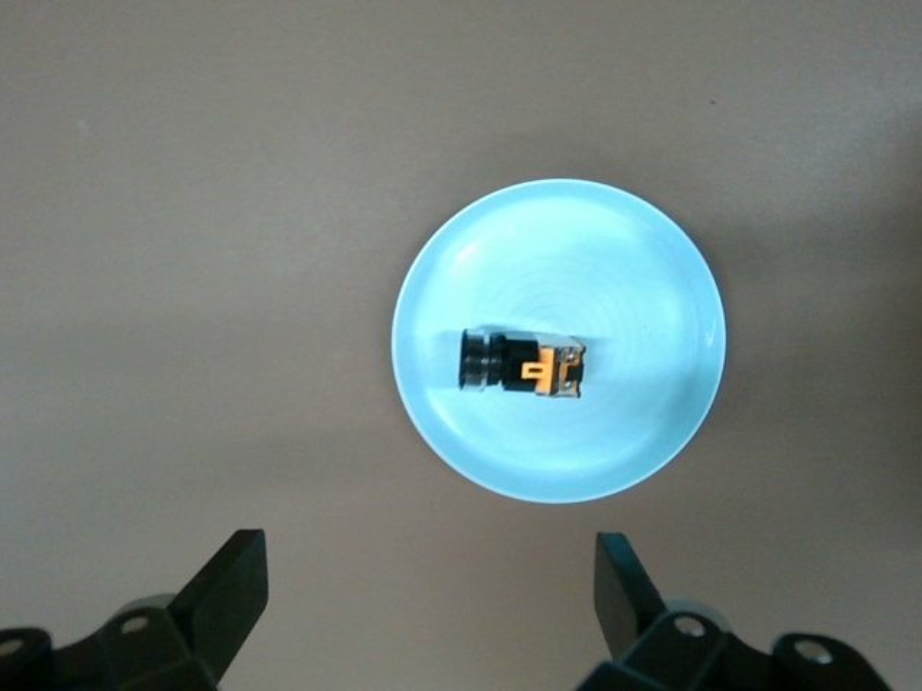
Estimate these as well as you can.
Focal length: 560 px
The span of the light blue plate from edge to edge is 7.3 inches.
